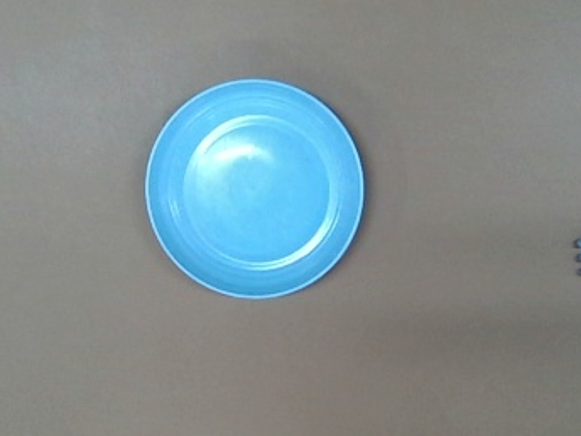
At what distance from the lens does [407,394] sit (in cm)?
63.7

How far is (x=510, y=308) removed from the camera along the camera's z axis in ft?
2.049

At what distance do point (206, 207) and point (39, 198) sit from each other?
0.543 feet

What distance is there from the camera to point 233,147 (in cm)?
61.3

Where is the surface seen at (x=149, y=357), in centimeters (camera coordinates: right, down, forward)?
(-14.1, 13.9, 64.5)

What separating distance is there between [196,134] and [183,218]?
0.262 feet

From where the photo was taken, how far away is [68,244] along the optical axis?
2.093 feet

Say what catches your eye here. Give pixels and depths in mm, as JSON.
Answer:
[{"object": "blue plate", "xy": [257, 188], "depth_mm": 615}]

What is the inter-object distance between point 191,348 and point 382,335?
0.188 meters

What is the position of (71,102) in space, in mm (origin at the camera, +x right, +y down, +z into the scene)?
(-207, -109, 624)

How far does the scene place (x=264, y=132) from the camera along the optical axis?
2.004 feet

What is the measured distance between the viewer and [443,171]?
0.615 metres

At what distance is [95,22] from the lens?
0.617m

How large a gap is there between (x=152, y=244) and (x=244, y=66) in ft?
0.621

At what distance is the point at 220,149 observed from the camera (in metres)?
0.614
